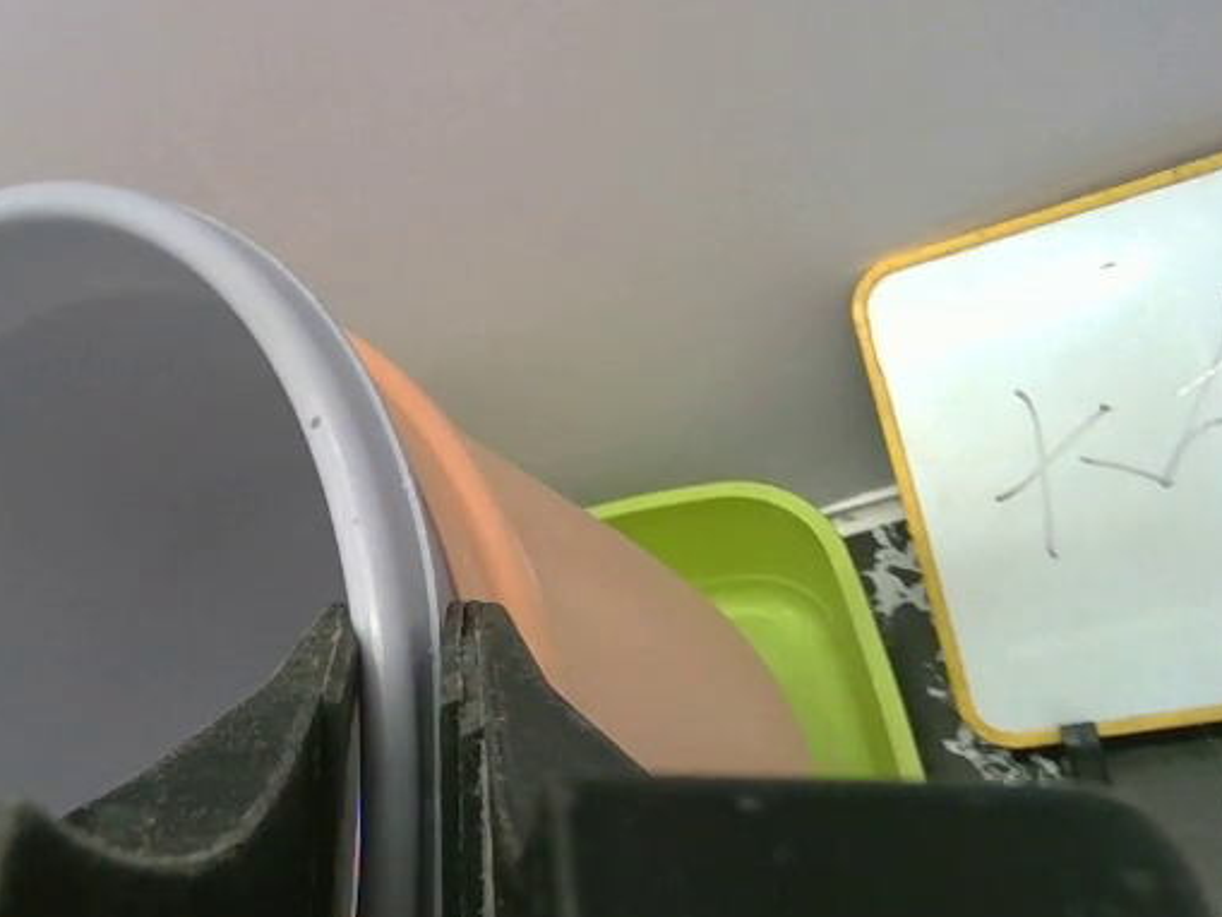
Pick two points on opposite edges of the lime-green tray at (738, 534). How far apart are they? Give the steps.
Physical span: about 16.1 cm
Opposite edges: (686, 488), (915, 747)
Span in pixels = sqrt((915 - 686)^2 + (747 - 488)^2) = 346 px
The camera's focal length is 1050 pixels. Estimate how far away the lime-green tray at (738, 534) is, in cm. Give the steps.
Distance = focal length * physical span / span in pixels = 1050 * 16.1 / 346 = 48.9 cm
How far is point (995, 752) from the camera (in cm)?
45.8
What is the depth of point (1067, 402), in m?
0.415
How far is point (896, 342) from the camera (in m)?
0.437
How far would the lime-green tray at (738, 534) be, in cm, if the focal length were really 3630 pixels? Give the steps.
Distance = focal length * physical span / span in pixels = 3630 * 16.1 / 346 = 168.9 cm
